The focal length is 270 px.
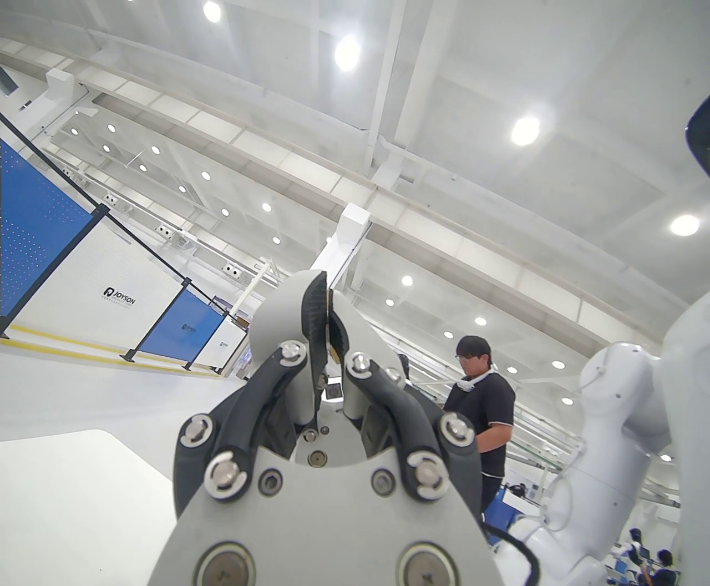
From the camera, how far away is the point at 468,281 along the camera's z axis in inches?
185.12

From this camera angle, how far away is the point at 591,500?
450mm

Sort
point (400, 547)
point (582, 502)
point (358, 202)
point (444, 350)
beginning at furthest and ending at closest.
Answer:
point (444, 350) > point (358, 202) > point (582, 502) > point (400, 547)

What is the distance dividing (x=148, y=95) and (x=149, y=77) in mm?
752

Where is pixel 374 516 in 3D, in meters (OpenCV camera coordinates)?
(0.009, 0.053, 0.061)

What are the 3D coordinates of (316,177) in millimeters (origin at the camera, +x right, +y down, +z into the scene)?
(-356, -2194, 4889)

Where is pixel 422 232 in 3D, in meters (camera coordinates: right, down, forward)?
(1.485, -1.079, 4.491)

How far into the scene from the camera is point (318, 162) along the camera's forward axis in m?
4.97

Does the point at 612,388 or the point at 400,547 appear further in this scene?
the point at 612,388

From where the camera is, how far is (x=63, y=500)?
1.021ft

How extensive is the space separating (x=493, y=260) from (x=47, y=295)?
5487mm

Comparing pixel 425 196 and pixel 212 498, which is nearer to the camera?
pixel 212 498

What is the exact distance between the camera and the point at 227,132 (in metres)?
5.14

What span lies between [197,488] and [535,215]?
517.0 centimetres

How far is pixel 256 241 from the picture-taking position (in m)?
7.31

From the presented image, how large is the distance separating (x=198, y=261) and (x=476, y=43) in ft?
23.64

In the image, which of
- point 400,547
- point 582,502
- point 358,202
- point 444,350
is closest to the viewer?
point 400,547

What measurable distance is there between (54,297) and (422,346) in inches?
266.64

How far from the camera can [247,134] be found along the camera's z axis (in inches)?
202.83

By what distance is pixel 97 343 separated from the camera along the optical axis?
244.8cm

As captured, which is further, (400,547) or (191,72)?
(191,72)

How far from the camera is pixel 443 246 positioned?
441.6 centimetres

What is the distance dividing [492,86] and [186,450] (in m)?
4.20
